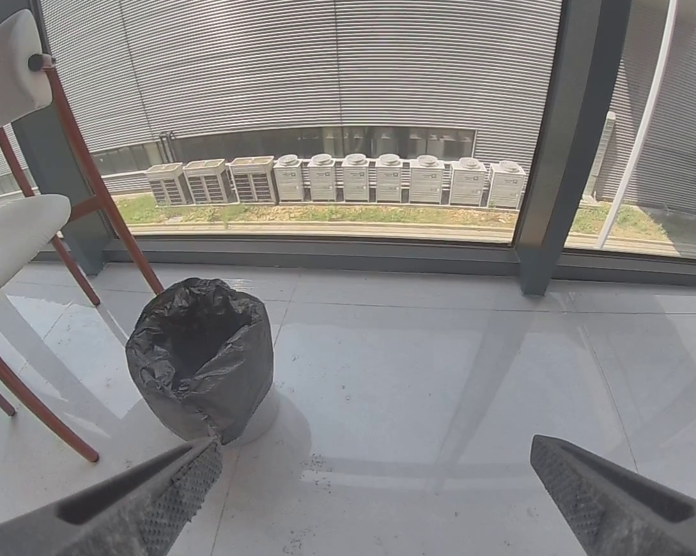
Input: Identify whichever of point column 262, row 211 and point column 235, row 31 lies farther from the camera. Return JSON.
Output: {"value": "point column 262, row 211"}
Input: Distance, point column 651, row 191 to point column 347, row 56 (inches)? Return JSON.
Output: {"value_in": 36.1}
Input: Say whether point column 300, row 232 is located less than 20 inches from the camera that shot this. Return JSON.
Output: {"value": false}
